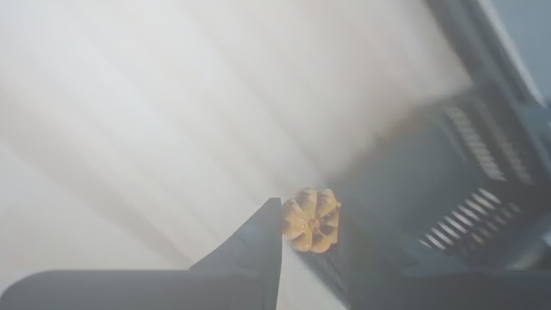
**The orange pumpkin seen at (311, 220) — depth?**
0.10 metres

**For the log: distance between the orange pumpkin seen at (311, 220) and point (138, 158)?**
0.15 metres

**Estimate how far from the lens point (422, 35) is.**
0.22 metres

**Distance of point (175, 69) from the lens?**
0.20 metres

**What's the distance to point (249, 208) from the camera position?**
0.22 metres

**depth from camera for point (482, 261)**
0.21 metres

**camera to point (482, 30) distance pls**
0.21 metres

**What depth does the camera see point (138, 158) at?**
0.20 metres

